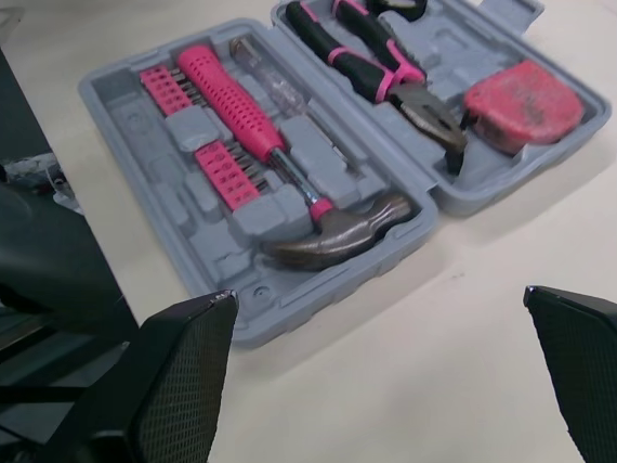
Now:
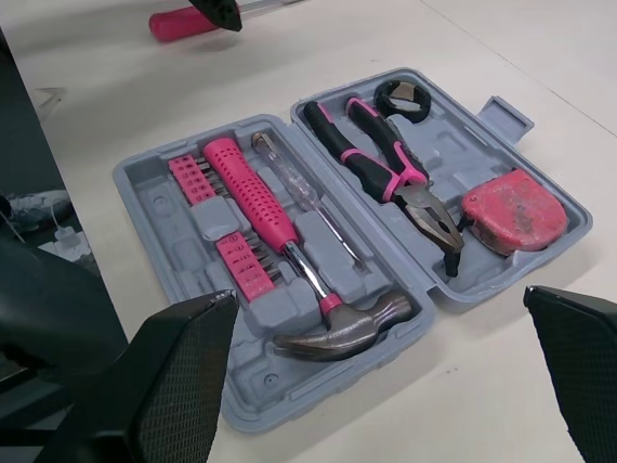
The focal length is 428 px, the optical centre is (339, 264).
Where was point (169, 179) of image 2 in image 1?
[142, 94]
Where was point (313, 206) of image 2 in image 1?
[299, 111]
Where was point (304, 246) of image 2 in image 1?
[291, 152]
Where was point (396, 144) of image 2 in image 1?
[389, 42]
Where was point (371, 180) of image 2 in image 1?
[363, 79]
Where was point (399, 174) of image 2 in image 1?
[394, 71]
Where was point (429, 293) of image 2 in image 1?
[430, 192]
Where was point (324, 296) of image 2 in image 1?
[314, 201]
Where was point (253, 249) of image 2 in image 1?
[236, 159]
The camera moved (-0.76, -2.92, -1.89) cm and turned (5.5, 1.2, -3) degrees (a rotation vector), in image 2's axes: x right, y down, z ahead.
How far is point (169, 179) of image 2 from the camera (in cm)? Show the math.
Match in image 1: (142, 94)
Lens distortion: small
With the camera's turn undone = (142, 94) rotated by (-5.5, -1.2, 3) degrees = (146, 129)
Shift in y = 129 - 179 = -50 px
Pixels from centre = 129 - 264 = -135 px
Depth = (focal length × move down - pixels from centre × move ahead) / shift = (428 × (-2.92) - (-135) × (-1.89)) / (-50) = (-1249.76 - 255.15) / (-50) = -1504.91 / (-50) = 30.1 cm
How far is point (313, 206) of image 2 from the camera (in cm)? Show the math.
Match in image 1: (299, 111)
Lens distortion: small
With the camera's turn undone = (299, 111) rotated by (-5.5, -1.2, 3) degrees = (298, 154)
Shift in y = 154 - 206 = -52 px
Pixels from centre = 154 - 264 = -110 px
Depth = (focal length × move down - pixels from centre × move ahead) / shift = (428 × (-2.92) - (-110) × (-1.89)) / (-52) = (-1249.76 - 207.9) / (-52) = -1457.66 / (-52) = 28.0 cm
